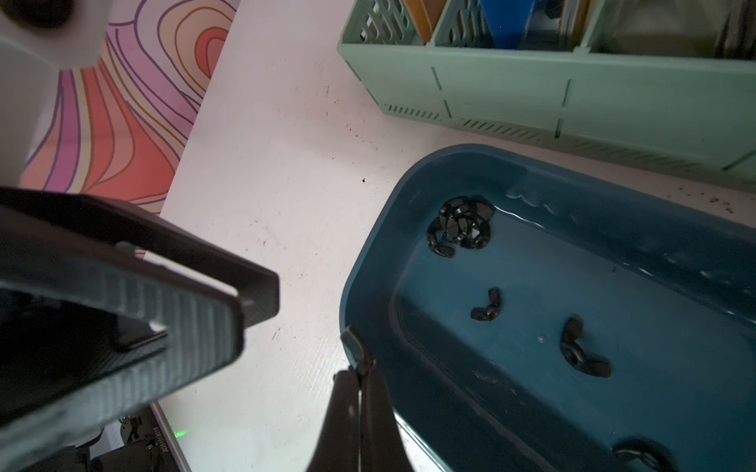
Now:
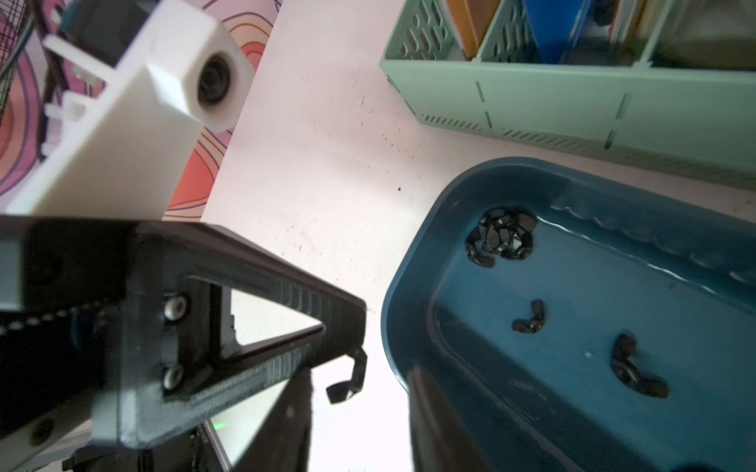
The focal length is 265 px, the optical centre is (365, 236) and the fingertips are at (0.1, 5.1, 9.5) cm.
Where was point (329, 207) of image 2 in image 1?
[294, 200]
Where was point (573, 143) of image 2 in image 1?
[527, 132]
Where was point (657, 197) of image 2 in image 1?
[598, 181]
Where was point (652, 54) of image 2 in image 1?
[593, 42]
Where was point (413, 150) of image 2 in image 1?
[377, 141]
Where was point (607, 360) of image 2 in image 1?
[557, 344]
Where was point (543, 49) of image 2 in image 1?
[498, 39]
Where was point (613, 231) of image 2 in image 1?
[563, 218]
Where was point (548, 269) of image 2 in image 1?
[504, 258]
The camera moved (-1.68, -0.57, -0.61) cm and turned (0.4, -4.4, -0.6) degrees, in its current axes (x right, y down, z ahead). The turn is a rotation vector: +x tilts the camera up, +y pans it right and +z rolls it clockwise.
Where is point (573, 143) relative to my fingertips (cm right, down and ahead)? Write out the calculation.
Match in image 1: (527, 132)
Lens distortion: small
Without the rotation = (527, 132) rotated by (-0.4, 4.4, 0.6) degrees = (557, 131)
Shift in x = 557 - 573 = -16 px
Pixels from centre = 557 - 365 = 192 px
Depth = (focal length * move right - pixels from centre * move ahead) / shift = (265 * (-1.68) - 192 * (-0.61)) / (-16) = (-445.2 - (-117.12)) / (-16) = -328.08 / (-16) = 20.5 cm
Right of the camera ~ 16.2 cm
Down from the camera ~ -6.7 cm
Offset = (right, down, depth) - fingertips = (16.2, -6.7, 20.5) - (0.1, 5.1, 9.5) = (16.1, -11.8, 11.0) cm
Between the fingers? no
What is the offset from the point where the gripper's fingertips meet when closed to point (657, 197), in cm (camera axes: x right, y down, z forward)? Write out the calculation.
Match in image 1: (598, 181)
Lens distortion: small
Without the rotation = (598, 181) rotated by (-0.4, 4.4, 0.6) degrees = (637, 182)
Shift in x = 637 - 657 = -20 px
Pixels from centre = 637 - 365 = 272 px
Depth = (focal length * move right - pixels from centre * move ahead) / shift = (265 * (-1.68) - 272 * (-0.61)) / (-20) = (-445.2 - (-165.92)) / (-20) = -279.28 / (-20) = 14.0 cm
Right of the camera ~ 15.5 cm
Down from the camera ~ -1.9 cm
Offset = (right, down, depth) - fingertips = (15.5, -1.9, 14.0) - (0.1, 5.1, 9.5) = (15.4, -7.0, 4.5) cm
Between the fingers? no
